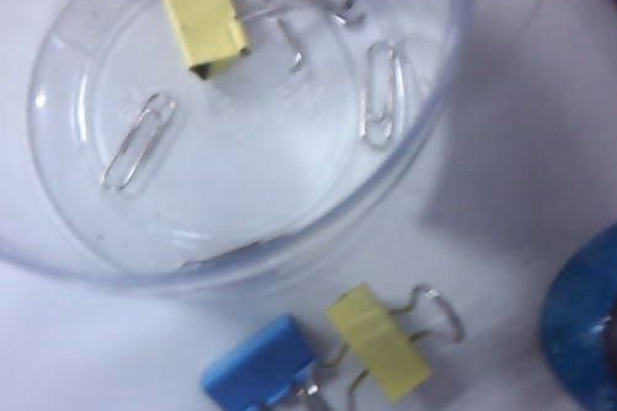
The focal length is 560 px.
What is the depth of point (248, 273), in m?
0.14
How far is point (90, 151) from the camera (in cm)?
14.4
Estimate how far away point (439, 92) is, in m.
0.14
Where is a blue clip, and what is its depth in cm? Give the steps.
Position in the image: (259, 372)
Endpoints: (218, 403), (304, 339)
Size in pixels = sqrt((304 - 218)^2 + (403 - 339)^2) = 107 px
True size: about 2.5 cm
Distance = focal length * true size / size in pixels = 560 * 2.5 / 107 = 13.1 cm
